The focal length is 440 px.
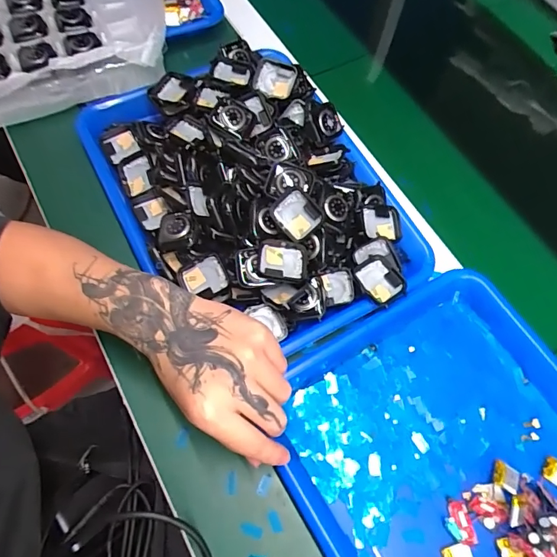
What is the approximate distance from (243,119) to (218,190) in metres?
0.09

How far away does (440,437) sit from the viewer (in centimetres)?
37.1

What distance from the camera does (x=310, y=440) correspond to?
366 mm

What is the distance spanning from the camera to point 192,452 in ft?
1.20

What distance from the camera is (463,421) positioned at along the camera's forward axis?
37.6cm

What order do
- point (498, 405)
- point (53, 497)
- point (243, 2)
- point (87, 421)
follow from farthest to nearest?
point (243, 2) → point (87, 421) → point (53, 497) → point (498, 405)

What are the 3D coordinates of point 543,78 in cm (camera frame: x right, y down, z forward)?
(40.4, -30.5, 67.5)

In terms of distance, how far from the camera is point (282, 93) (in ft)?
1.54

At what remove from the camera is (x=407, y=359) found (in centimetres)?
39.4

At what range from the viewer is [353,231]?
1.360 ft

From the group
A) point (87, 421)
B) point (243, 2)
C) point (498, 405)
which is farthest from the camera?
point (243, 2)

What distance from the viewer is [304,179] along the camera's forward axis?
39.3 cm

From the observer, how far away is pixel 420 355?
1.298 feet

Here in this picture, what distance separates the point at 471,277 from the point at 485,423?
12.8 cm

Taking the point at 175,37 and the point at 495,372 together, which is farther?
the point at 175,37

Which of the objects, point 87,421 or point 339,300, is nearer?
point 339,300

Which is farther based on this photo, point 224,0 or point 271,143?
point 224,0

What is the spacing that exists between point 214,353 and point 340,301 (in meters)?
0.15

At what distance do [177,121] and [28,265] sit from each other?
0.20 meters

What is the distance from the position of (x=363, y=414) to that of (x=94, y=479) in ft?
0.94

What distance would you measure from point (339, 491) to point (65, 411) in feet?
1.23

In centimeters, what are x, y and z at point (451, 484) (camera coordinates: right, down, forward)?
(14.0, 16.7, 35.7)

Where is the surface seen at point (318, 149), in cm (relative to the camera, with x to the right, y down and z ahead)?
(4.1, -13.2, 45.1)
